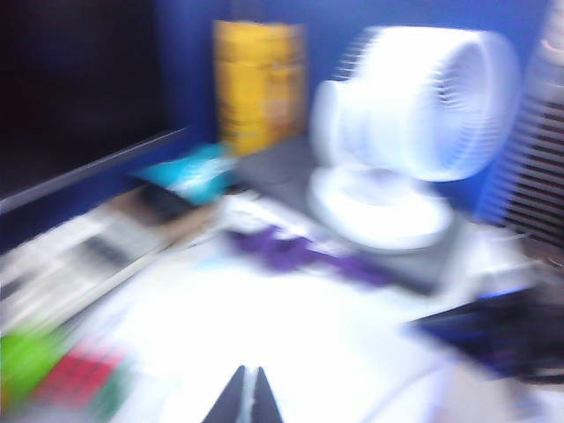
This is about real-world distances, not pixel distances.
[INFO] range pixel (409,245) to pixel (96,356): 445 mm.
[INFO] closer to camera (pixel (96,356) vs pixel (97,302)): Pixel (96,356).
[INFO] z offset pixel (302,351) from pixel (545,318): 132 mm.
[INFO] measured distance pixel (264,304) to pixel (302,351): 89 mm.
[INFO] range to pixel (409,245): 618 mm.
[INFO] point-to-point distance pixel (545,318)–pixel (97,302): 519 mm.
